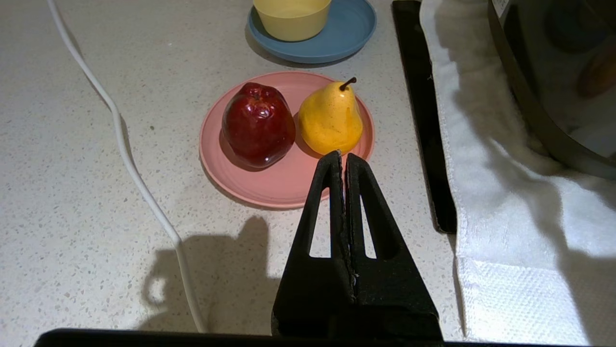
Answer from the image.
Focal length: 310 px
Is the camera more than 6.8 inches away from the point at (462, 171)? Yes.
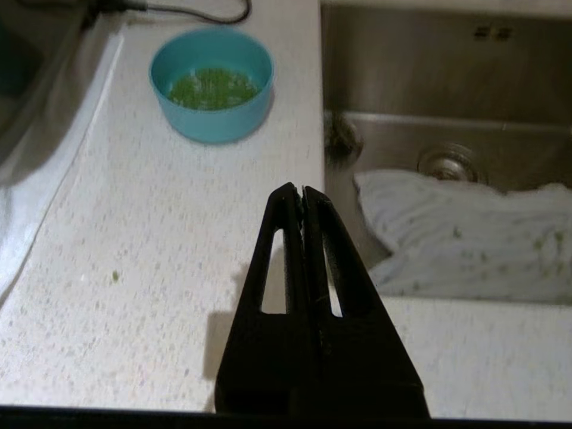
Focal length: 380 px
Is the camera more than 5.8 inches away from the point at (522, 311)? Yes.
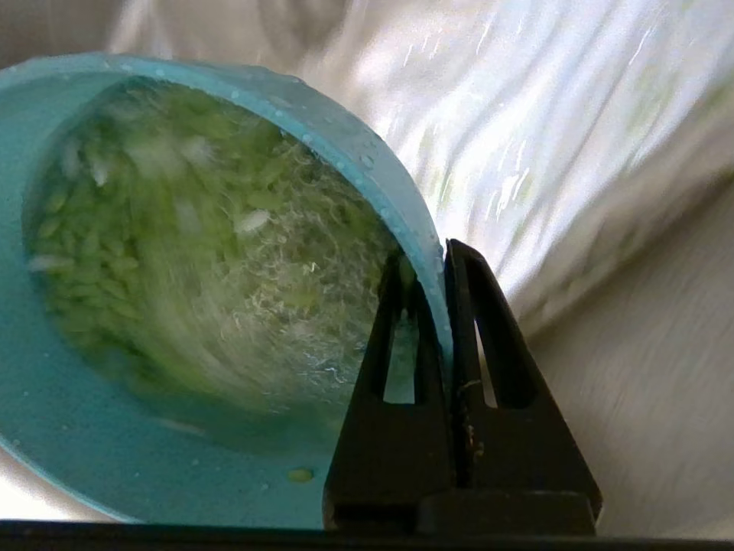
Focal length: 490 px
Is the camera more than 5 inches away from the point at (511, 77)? Yes.
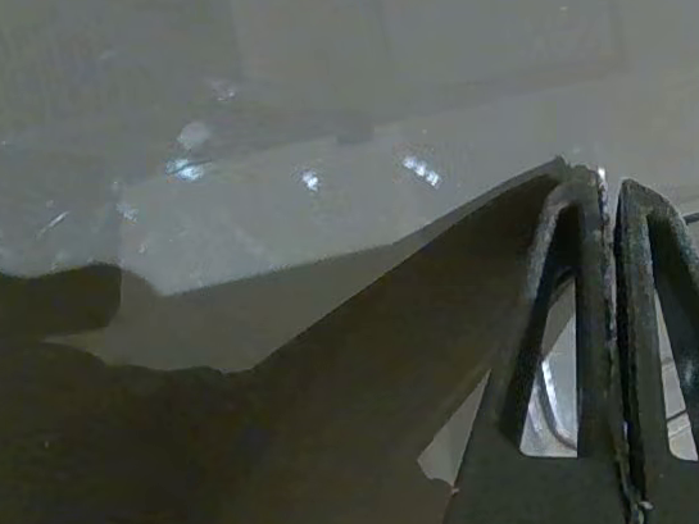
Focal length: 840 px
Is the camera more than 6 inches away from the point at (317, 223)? No.
